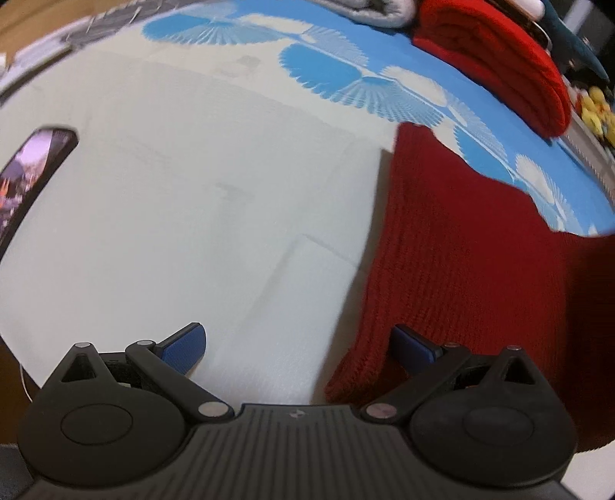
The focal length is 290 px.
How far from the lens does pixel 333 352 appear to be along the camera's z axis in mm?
181

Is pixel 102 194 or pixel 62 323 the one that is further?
pixel 102 194

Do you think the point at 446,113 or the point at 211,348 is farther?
the point at 446,113

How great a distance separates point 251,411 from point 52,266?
0.198 m

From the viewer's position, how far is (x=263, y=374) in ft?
0.540

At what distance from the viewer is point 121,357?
86 millimetres

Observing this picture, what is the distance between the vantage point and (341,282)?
0.206m

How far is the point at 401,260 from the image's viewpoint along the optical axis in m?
0.188

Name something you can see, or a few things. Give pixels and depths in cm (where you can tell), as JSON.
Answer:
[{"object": "phone", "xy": [28, 180]}, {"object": "folded grey-white blanket", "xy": [377, 9]}, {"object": "dark red knit garment", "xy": [472, 262]}, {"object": "folded bright red knit", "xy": [496, 62], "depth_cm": 52.3}, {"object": "pale sheet", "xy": [191, 200], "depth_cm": 20.7}]

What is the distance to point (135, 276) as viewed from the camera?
17.1 cm

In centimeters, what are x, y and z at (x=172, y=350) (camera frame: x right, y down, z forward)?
(-5.2, 3.7, 10.5)

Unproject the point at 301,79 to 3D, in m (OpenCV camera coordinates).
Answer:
(0.004, -0.236, 0.328)

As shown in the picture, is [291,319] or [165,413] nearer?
[165,413]

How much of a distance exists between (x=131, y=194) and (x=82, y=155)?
86 mm

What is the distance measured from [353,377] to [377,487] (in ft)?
0.330

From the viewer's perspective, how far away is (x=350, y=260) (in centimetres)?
21.7

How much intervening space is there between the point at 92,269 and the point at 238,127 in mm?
184

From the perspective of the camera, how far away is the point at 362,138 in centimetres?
29.4
